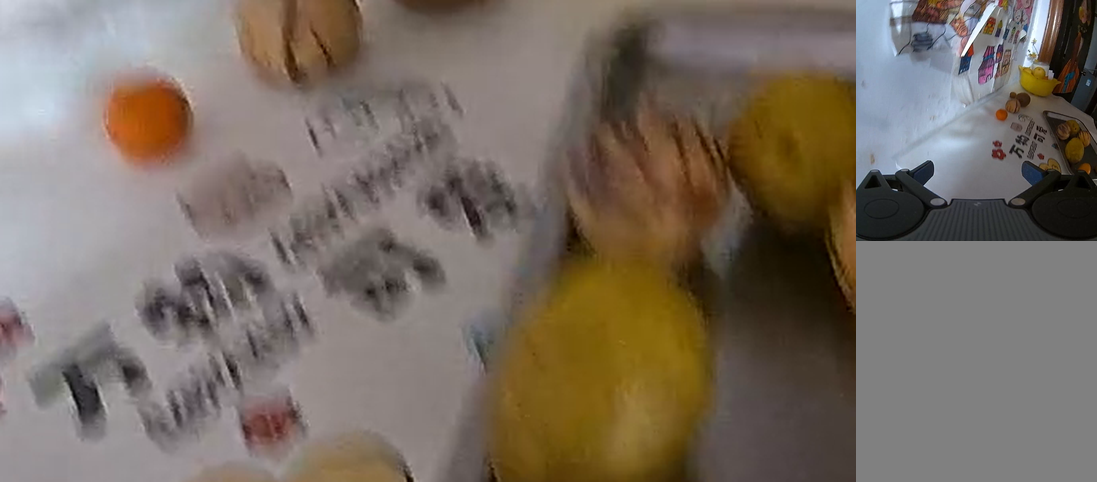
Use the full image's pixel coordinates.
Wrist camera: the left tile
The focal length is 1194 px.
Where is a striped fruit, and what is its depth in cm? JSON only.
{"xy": [298, 29], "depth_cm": 47.1}
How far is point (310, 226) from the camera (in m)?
0.42
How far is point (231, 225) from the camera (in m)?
0.43
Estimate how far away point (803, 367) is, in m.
0.33
